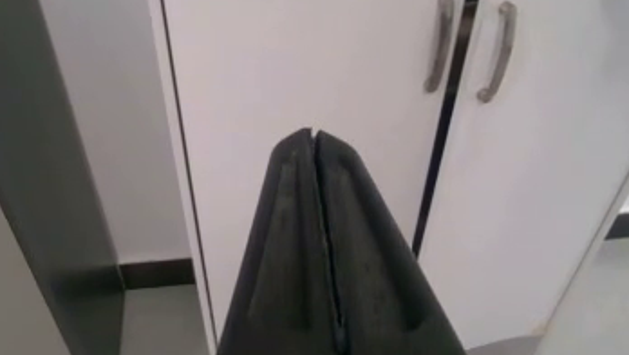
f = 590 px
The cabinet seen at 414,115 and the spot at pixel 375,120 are 0.04 meters apart.
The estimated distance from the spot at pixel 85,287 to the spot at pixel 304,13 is 0.57 meters.
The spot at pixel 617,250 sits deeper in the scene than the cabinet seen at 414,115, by 0.63 meters.
